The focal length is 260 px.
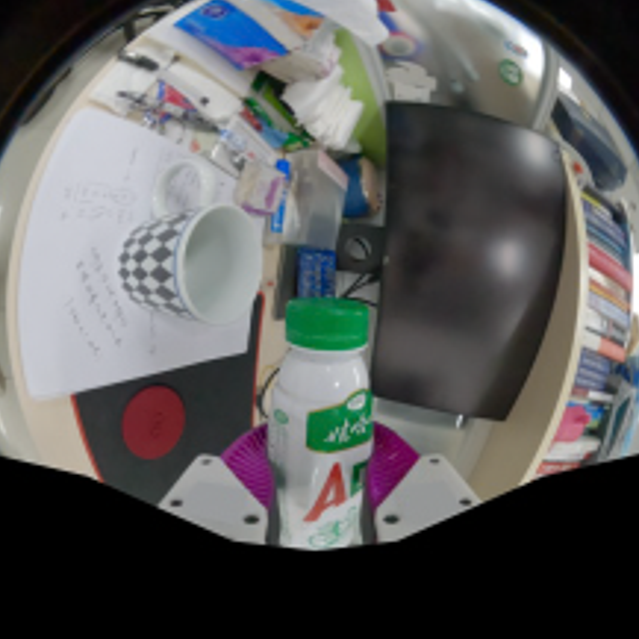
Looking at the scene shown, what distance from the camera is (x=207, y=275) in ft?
0.66

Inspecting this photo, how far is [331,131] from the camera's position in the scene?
11.33 inches

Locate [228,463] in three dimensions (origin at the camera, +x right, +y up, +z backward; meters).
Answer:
(-0.038, -0.061, -0.091)

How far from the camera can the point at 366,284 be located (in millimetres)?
488

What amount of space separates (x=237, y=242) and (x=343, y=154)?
1.292 feet

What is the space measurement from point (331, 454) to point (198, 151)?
277 millimetres

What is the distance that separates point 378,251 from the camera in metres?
0.47

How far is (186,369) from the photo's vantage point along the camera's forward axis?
25.3 cm

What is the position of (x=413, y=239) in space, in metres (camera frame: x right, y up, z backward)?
(0.147, 0.123, -0.369)

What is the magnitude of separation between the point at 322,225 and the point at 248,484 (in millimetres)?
366

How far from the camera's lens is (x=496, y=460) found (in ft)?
1.24

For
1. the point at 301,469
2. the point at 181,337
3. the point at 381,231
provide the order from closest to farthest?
the point at 301,469, the point at 181,337, the point at 381,231

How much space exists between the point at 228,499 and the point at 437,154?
444 mm

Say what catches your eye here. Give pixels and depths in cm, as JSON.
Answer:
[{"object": "dark monitor", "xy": [457, 254], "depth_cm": 34.8}, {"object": "upright white bottle", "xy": [328, 431], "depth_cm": 9.2}, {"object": "checkered sheet", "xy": [104, 292], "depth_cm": 14.1}, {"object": "white cup", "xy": [181, 260], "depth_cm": 11.5}, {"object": "desk", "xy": [272, 337], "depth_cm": 42.8}]

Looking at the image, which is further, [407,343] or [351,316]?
[407,343]

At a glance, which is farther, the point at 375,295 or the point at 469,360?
the point at 375,295

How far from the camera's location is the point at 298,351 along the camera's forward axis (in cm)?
9.9

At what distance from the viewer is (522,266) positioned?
0.30m
